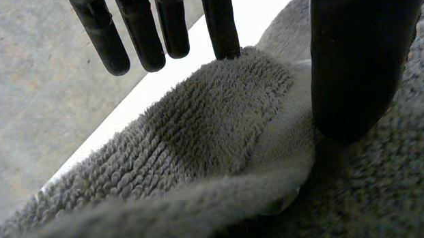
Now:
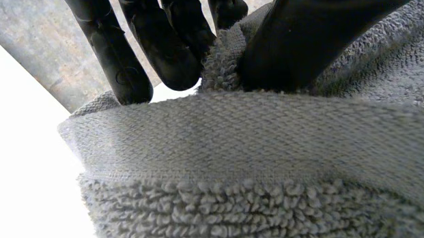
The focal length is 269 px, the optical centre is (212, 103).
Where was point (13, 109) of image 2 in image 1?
out of view
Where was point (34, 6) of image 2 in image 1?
out of view
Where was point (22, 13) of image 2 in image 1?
out of view
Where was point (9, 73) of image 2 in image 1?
out of view
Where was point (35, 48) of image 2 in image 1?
out of view
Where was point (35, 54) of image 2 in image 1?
out of view
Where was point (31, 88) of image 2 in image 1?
out of view
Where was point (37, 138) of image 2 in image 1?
out of view
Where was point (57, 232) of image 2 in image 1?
out of view
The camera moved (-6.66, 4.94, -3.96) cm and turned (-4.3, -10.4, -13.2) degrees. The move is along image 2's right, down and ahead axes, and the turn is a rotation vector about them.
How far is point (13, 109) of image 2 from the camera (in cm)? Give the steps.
In image 1: out of view, so can't triangulate
Estimated depth: about 51.7 cm
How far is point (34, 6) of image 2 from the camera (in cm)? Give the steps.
In image 1: out of view, so can't triangulate
Estimated depth: about 51.9 cm
